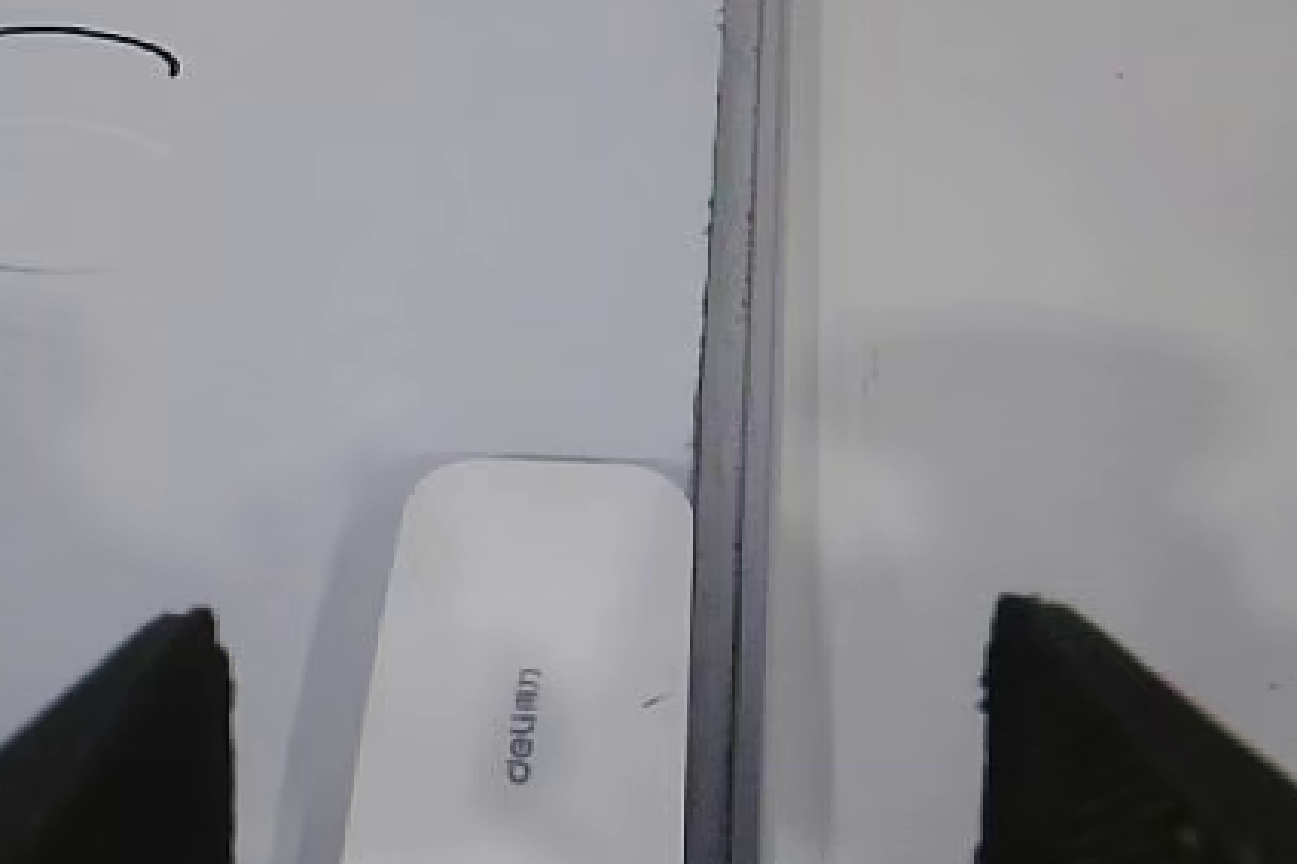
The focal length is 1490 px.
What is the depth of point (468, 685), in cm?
28.6
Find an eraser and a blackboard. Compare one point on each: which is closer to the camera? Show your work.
Eraser: pixel (514, 795), depth ≈ 27.2 cm
Blackboard: pixel (740, 264), depth ≈ 39.4 cm
Compare the depths: 27.2 < 39.4
Closer: eraser
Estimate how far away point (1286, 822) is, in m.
0.086
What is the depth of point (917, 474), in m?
0.359
